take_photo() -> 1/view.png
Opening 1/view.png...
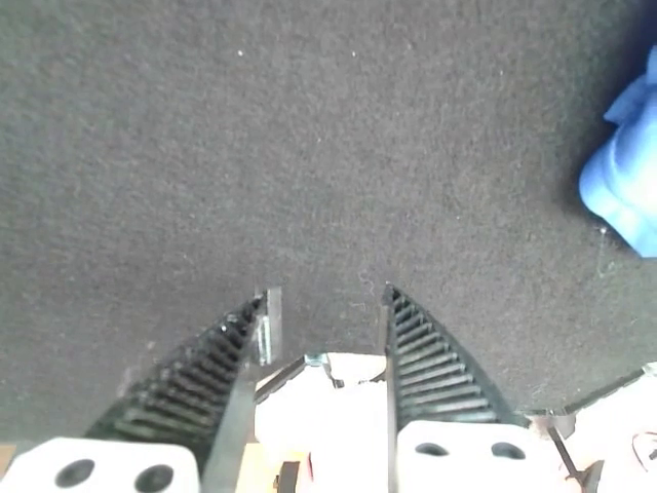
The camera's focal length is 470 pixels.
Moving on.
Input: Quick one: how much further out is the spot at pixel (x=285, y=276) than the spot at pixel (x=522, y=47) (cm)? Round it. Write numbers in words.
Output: six centimetres
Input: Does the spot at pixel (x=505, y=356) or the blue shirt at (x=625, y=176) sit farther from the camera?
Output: the spot at pixel (x=505, y=356)
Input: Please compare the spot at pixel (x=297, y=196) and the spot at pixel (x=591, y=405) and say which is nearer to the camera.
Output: the spot at pixel (x=297, y=196)
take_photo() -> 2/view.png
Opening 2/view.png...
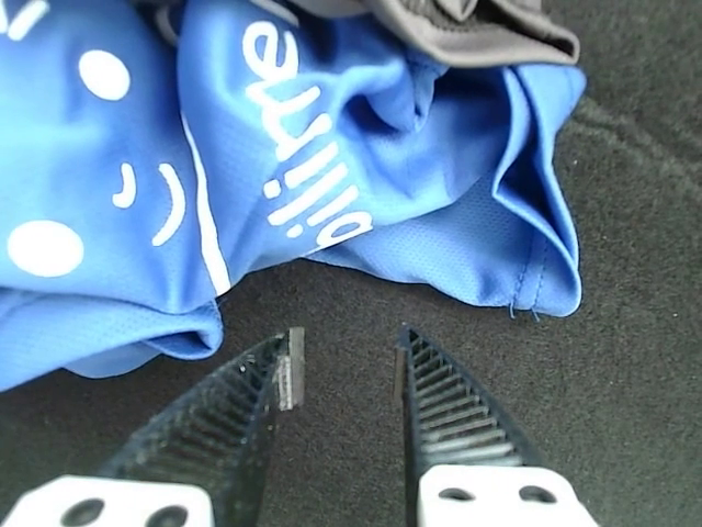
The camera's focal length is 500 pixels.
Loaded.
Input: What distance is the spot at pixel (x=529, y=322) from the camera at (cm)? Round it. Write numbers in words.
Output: seventeen centimetres
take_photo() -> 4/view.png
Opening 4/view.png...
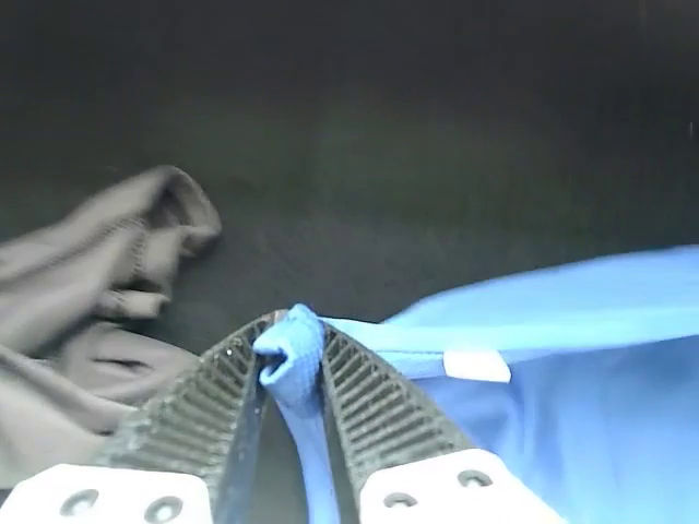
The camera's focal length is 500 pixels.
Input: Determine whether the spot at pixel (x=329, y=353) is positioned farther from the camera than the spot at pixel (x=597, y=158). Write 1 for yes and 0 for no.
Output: 0
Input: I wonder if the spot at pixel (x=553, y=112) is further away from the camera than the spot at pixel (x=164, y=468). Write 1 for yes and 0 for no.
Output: 1
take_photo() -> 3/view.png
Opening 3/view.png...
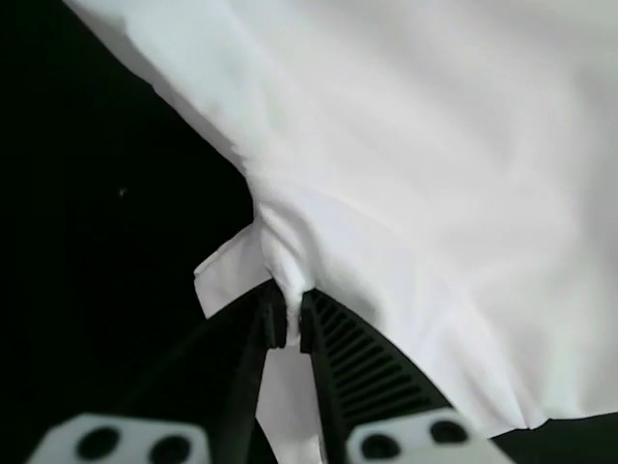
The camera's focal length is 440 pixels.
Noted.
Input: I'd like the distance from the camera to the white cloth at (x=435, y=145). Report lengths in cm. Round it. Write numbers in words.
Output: fourteen centimetres
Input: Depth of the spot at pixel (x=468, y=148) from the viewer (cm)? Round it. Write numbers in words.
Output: fourteen centimetres
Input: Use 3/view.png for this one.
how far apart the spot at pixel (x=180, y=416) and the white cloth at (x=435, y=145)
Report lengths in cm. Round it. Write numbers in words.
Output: eleven centimetres
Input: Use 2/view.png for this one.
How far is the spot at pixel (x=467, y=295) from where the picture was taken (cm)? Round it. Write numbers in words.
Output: seventeen centimetres
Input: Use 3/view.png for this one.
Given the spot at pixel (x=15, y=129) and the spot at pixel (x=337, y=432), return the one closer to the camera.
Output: the spot at pixel (x=337, y=432)
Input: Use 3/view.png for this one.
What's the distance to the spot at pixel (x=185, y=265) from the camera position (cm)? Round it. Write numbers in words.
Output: sixteen centimetres
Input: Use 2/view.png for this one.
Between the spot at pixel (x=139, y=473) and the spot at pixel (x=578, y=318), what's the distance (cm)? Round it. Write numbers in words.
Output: fifteen centimetres
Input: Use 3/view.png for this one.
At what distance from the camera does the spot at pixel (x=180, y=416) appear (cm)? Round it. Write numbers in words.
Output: eight centimetres
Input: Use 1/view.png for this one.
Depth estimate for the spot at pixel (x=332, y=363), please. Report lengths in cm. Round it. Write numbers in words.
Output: twenty-seven centimetres
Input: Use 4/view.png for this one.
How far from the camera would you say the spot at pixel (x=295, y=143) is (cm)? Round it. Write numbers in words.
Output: twenty-three centimetres
